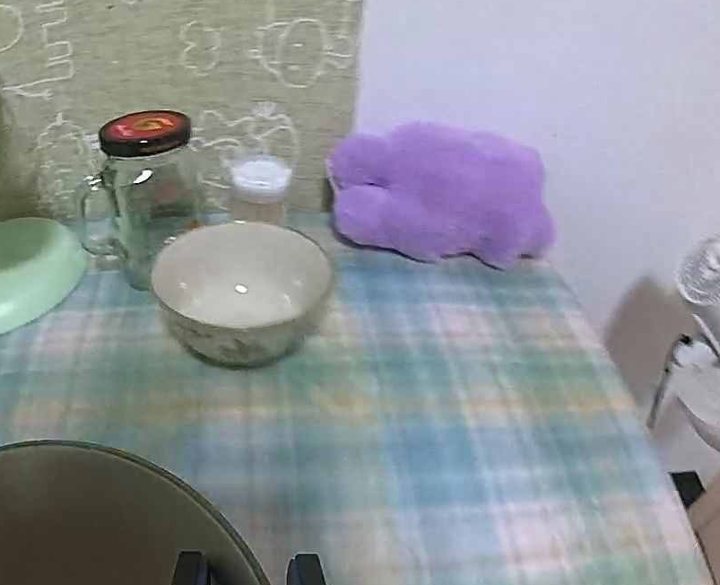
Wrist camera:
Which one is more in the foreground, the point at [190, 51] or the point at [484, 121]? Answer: point at [190, 51]
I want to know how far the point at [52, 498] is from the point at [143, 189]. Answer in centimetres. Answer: 32.2
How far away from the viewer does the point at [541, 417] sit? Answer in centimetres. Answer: 39.9
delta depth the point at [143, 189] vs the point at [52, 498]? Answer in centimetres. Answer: 28.2
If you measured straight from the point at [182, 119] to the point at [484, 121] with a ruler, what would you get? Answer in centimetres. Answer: 31.0
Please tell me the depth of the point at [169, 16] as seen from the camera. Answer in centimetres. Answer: 43.4
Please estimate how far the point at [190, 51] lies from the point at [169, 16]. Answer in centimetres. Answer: 4.0
